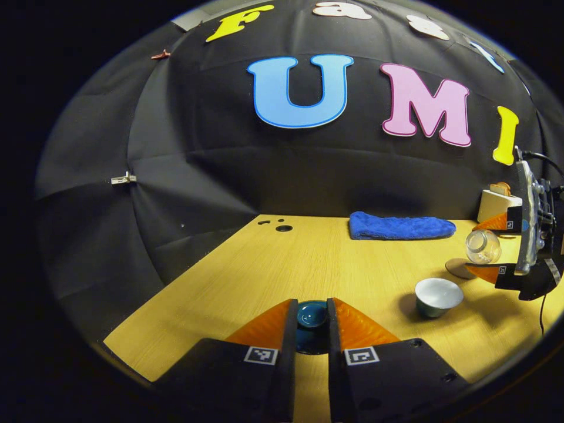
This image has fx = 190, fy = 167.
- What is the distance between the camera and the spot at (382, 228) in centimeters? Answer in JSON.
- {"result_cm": 50.1}
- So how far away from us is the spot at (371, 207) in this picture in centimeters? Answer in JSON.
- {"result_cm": 60.3}
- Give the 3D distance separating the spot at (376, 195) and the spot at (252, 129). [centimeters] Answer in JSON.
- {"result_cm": 48.6}
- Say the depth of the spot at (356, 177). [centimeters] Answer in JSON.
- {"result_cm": 56.5}
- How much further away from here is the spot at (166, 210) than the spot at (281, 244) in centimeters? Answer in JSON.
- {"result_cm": 14.0}
